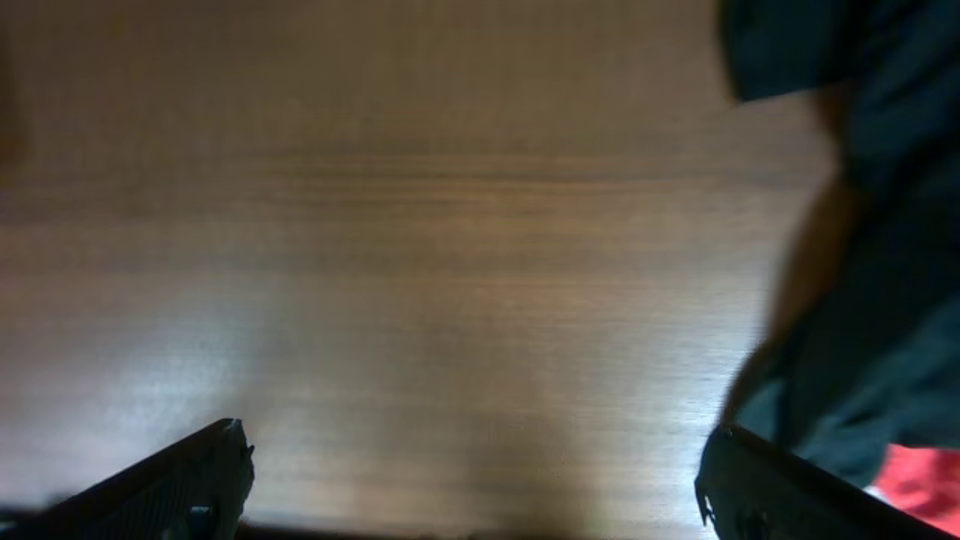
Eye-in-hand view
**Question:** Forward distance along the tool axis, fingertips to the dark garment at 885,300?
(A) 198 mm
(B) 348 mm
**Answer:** A

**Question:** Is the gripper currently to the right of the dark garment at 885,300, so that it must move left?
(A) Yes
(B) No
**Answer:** B

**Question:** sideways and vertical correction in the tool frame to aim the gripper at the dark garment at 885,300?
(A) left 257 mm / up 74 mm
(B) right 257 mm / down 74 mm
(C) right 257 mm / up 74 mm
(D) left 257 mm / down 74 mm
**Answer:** B

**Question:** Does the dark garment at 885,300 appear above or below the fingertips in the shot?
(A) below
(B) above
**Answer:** B

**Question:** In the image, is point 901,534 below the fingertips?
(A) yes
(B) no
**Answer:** A

